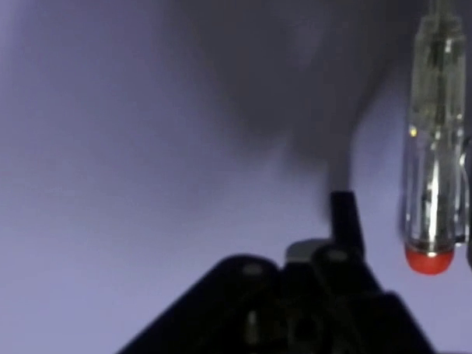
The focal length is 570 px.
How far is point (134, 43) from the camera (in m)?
0.16
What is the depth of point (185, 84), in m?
0.17
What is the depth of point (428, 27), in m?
0.15
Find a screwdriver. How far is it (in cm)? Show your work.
Location: (437, 187)
Opposite edges: (411, 80), (465, 80)
Span in pixels = 465 − 411 = 54 px
Physical span ≈ 1.5 cm
Depth = focal length × physical span / span in pixels = 570 × 1.5 / 54 = 15.8 cm
